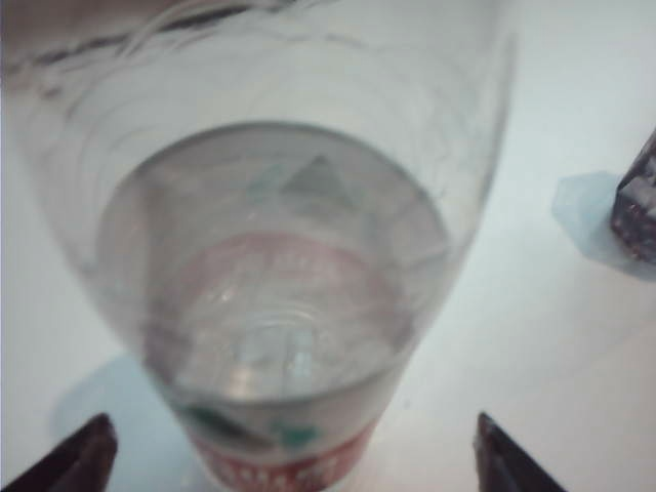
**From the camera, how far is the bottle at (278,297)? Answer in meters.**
about 0.223 meters

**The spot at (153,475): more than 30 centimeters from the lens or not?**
no

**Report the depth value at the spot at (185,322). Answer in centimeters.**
about 21.2 centimeters

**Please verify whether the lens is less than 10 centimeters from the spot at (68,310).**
no

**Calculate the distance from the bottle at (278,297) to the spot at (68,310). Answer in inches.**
about 3.7 inches

